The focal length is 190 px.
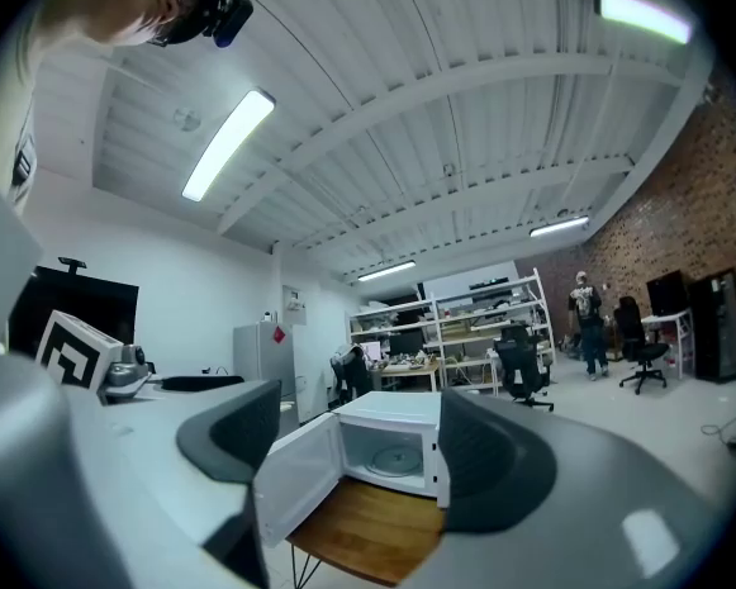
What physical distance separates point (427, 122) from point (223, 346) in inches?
137.90

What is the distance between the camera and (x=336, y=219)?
2798 millimetres

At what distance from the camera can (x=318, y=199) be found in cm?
229.4

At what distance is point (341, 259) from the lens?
3911mm

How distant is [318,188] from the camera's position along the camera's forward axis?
2216 mm

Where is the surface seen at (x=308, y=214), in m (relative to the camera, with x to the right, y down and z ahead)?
(-0.862, -1.169, 2.612)

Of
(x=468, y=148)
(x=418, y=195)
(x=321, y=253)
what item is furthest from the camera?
(x=321, y=253)

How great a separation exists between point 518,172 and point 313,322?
4032mm

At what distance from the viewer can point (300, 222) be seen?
8.988 feet

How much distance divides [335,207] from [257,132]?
4.497 ft

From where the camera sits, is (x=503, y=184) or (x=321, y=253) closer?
(x=503, y=184)

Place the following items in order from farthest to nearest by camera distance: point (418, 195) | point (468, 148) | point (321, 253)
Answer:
point (321, 253) > point (418, 195) > point (468, 148)

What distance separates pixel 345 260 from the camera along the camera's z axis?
3987 millimetres

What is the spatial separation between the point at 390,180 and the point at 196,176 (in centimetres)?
214.4

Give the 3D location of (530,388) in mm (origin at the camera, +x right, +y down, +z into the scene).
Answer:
(1776, 1014, 1625)

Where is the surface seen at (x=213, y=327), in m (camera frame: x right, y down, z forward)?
(-1.983, 0.424, 2.040)

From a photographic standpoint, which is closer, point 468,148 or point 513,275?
point 468,148

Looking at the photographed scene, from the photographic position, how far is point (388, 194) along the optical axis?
2474 millimetres

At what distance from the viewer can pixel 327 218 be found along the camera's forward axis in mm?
2746

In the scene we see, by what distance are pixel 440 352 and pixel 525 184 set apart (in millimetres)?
3050

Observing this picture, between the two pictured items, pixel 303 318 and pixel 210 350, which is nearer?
pixel 210 350

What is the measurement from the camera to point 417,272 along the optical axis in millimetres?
4274

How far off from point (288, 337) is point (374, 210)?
2195 millimetres
